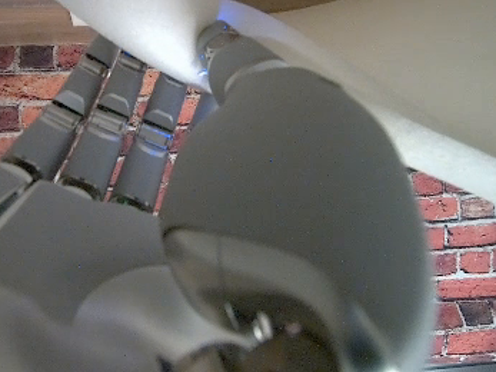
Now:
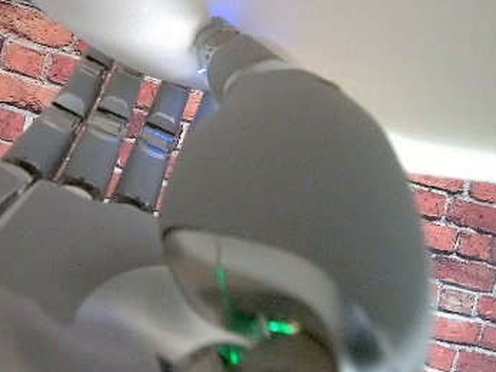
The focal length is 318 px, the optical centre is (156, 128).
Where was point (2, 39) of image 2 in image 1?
[16, 106]
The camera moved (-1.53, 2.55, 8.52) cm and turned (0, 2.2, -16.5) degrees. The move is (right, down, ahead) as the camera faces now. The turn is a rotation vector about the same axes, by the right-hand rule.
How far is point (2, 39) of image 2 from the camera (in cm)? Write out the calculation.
Match in image 1: (16, 106)
Lens distortion: small, but non-square pixels can throw off triangulation
Estimated depth ≈ 68.1 cm
